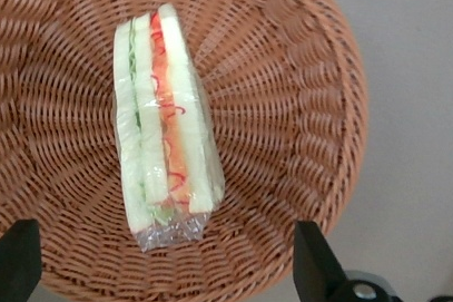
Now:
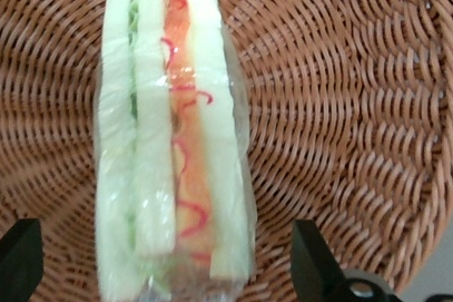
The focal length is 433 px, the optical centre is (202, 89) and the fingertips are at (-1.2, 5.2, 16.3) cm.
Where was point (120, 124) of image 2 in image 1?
[131, 131]
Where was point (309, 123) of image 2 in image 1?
[262, 117]
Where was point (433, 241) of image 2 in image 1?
[349, 189]
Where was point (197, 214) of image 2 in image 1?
[180, 178]
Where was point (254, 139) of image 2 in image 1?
[224, 133]
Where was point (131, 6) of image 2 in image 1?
[130, 54]
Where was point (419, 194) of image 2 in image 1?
[336, 159]
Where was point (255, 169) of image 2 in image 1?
[228, 154]
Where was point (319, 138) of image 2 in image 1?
[271, 128]
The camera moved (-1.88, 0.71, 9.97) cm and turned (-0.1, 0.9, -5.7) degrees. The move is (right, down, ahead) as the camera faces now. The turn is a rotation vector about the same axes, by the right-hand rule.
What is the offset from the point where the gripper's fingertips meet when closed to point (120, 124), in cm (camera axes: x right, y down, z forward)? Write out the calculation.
Match in image 1: (131, 131)
Lens distortion: small
With the camera's turn undone = (131, 131) rotated by (0.1, -0.9, 5.7) degrees = (120, 123)
Parallax in y = 123 − 124 = -1 px, too small to triangulate
Depth ≈ 14.8 cm
Right of the camera = (x − centre x) × depth / focal length = (120 − 202) × 14.8 / 433 = -2.8 cm
Down from the camera = (y − centre y) × depth / focal length = (124 − 89) × 14.8 / 433 = 1.2 cm
From the fingertips = (right, down, depth) − fingertips = (-2.8, 1.2, 14.8) − (-1.2, 5.2, 16.3) = (-1.6, -4.0, -1.5) cm
Between the fingers? no
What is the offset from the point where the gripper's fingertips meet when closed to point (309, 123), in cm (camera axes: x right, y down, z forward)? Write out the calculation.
Match in image 1: (262, 117)
Lens distortion: small
With the camera's turn undone = (262, 117) rotated by (0.1, -0.9, 5.7) degrees = (252, 122)
Parallax in x = 252 − 309 = -57 px
Pixels from centre = 252 − 202 = 50 px
Depth = (focal length × move right − pixels from centre × move ahead) / parallax = (433 × (-1.88) − 50 × 9.97) / (-57) = (-814.04 − 498.5) / (-57) = -1312.54 / (-57) = 23.0 cm
Right of the camera = (x − centre x) × depth / focal length = (309 − 202) × 23.0 / 433 = 5.7 cm
Down from the camera = (y − centre y) × depth / focal length = (123 − 89) × 23.0 / 433 = 1.8 cm
From the fingertips = (right, down, depth) − fingertips = (5.7, 1.8, 23.0) − (-1.2, 5.2, 16.3) = (6.9, -3.4, 6.7) cm
Between the fingers? no
